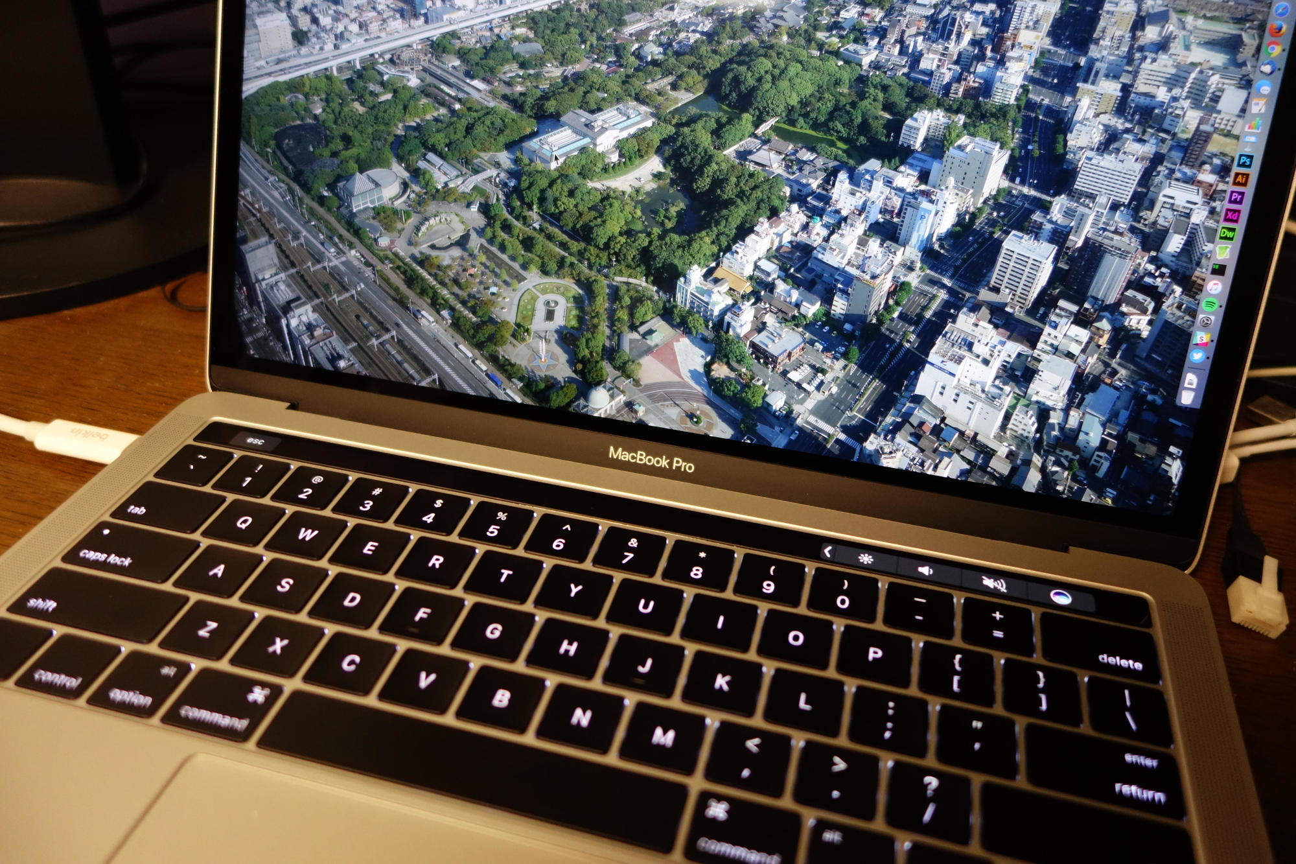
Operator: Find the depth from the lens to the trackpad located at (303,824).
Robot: The range from the camera to the trackpad located at (303,824) is 7.4 in.
